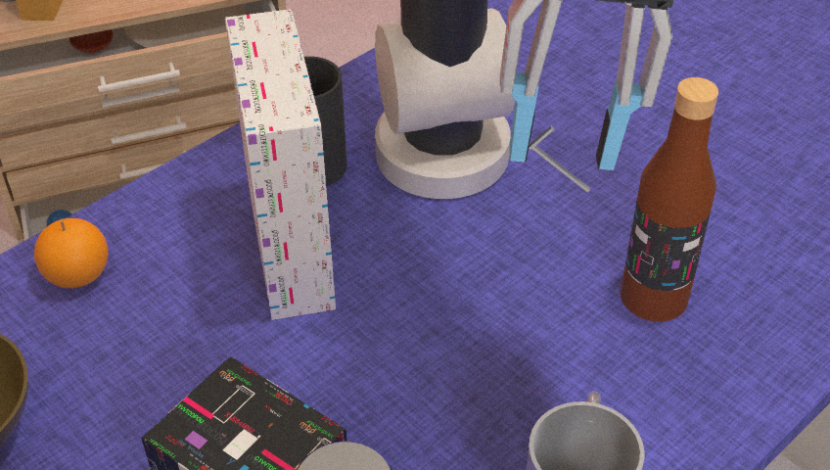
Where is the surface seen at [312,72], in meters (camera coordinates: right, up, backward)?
(-0.098, 0.155, -1.109)

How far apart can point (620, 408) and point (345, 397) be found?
22.5 cm

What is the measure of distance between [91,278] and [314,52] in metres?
1.803

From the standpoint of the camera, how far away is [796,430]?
3.092 feet

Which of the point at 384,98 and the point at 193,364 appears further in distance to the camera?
the point at 384,98

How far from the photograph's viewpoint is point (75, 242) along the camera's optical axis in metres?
1.003

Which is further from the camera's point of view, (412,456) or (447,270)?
(447,270)

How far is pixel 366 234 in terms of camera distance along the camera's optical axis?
1086mm

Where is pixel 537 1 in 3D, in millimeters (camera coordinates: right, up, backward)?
(73, 139, -691)

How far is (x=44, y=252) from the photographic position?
1003mm

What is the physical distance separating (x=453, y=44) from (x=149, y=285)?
13.67 inches

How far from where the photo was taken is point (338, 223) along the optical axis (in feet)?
3.596

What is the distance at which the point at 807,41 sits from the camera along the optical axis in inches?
51.09

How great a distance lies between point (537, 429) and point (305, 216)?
0.265 metres

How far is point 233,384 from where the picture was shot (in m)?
0.854

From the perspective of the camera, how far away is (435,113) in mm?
1056

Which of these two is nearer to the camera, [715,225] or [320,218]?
[320,218]
